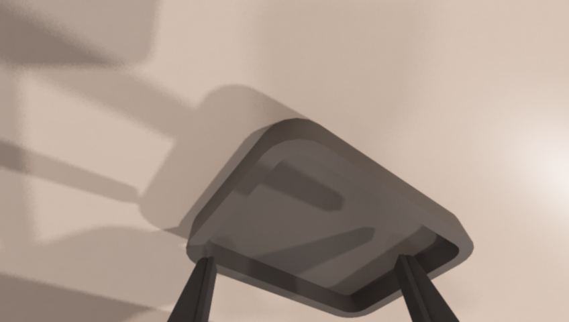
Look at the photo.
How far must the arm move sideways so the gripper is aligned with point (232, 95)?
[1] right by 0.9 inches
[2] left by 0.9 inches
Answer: [2]
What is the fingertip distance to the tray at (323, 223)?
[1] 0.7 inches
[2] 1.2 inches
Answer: [1]
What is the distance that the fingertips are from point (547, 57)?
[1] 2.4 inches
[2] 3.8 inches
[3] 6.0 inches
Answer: [2]
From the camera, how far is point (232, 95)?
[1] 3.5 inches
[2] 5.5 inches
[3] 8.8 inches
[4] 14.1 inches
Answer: [1]
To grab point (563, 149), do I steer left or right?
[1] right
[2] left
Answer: [1]
